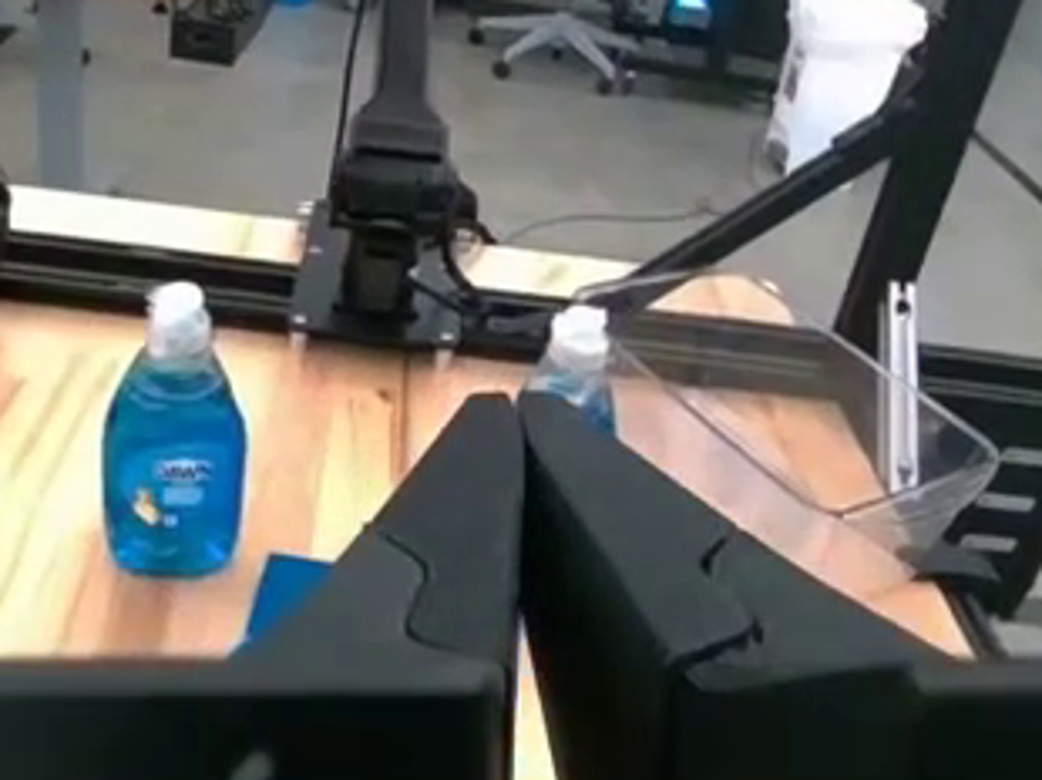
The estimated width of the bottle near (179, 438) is 6.9 cm.
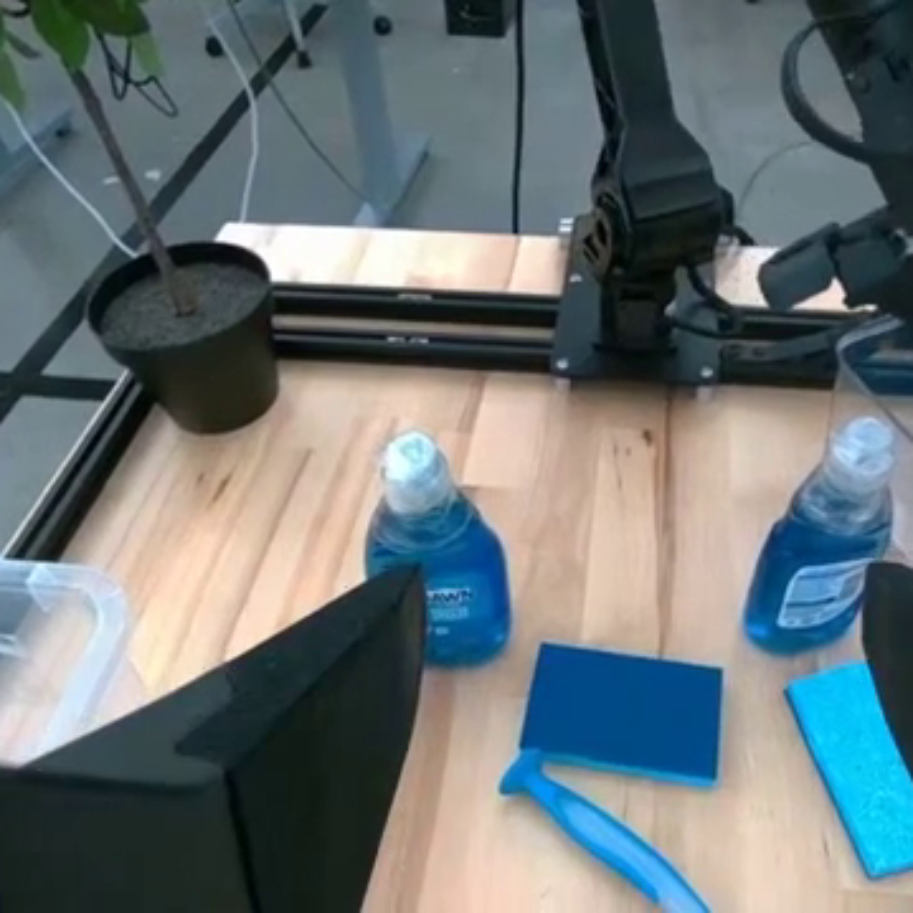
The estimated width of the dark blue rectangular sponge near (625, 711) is 6.1 cm.
